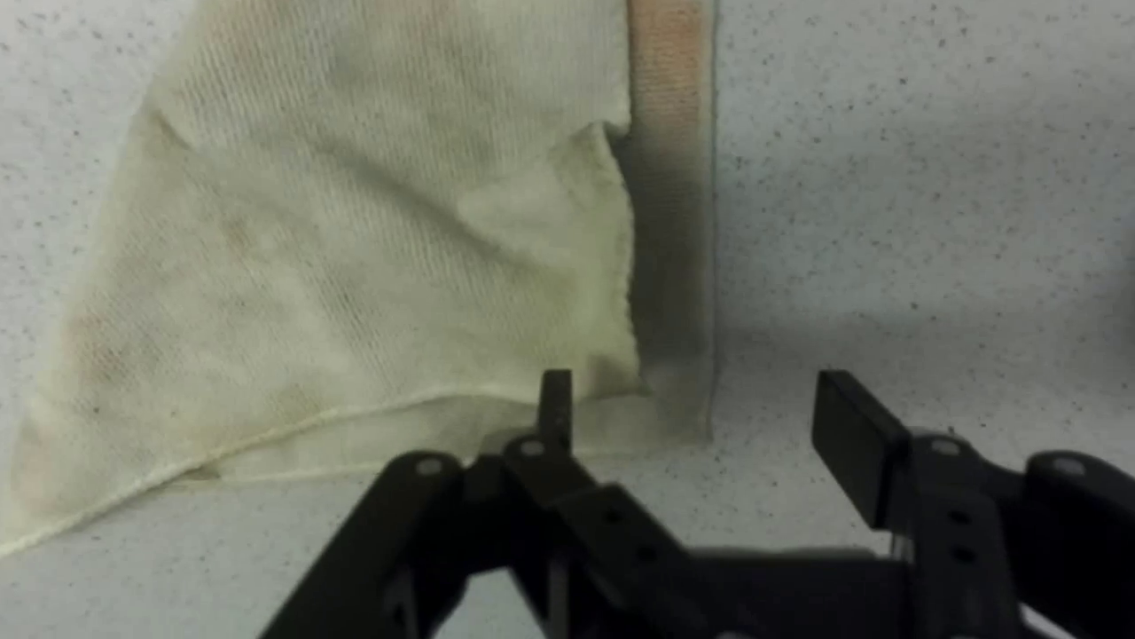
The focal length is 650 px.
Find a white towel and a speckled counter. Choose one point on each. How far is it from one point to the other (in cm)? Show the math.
White towel: pixel (355, 265), depth ≈ 21.1 cm
Speckled counter: pixel (932, 177), depth ≈ 21.1 cm
Gap across the image ≈ 18.9 cm
Depth gap = 21.1 - 21.1 = 0.0 cm
Distance = sqrt(gap across the image^2 + depth gap^2) = sqrt(18.9^2 + 0.0^2) = 18.9 cm
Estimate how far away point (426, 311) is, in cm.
21.9
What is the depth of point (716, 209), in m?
0.21
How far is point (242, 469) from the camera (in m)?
0.24
